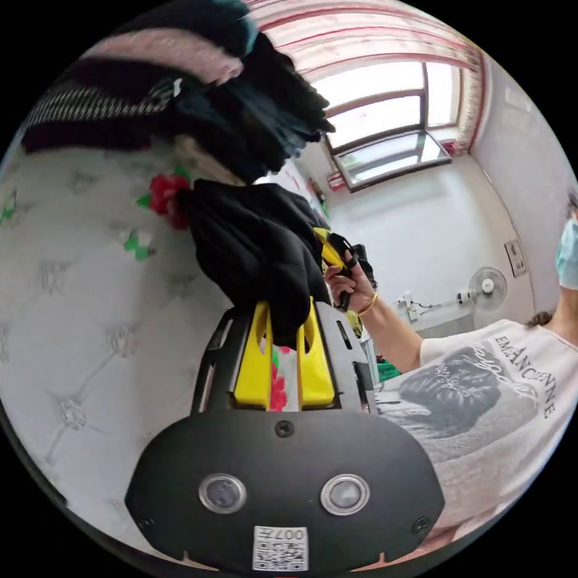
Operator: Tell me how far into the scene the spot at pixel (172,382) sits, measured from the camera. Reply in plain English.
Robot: It's 0.21 meters away.
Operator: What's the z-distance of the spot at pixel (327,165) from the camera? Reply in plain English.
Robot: 2.01 meters, roughly.
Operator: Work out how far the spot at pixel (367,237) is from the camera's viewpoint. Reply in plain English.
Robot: The spot at pixel (367,237) sits about 2.26 meters away.
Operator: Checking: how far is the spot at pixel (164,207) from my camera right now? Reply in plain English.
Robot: Depth: 0.27 meters.
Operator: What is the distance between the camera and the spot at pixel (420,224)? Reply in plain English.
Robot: Estimated at 1.88 meters.
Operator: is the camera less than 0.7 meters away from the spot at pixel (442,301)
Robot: no
